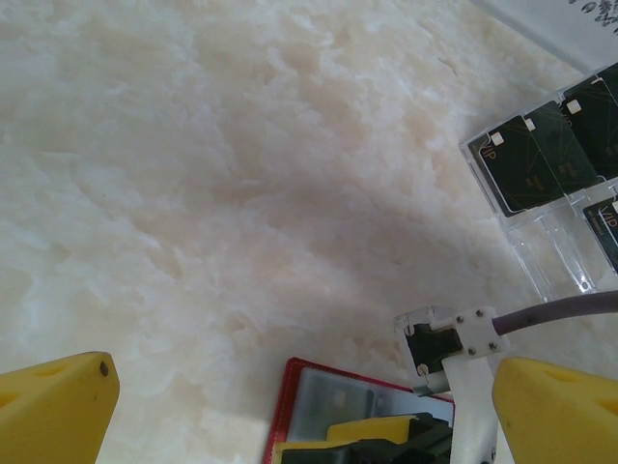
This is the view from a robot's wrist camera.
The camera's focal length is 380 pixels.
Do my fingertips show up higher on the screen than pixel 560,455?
Yes.
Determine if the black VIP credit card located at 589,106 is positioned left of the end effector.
no
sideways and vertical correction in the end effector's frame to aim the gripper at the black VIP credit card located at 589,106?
260 mm to the right; 26 mm up.
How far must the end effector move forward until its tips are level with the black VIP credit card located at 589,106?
About 294 mm.
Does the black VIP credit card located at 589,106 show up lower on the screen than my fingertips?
No.
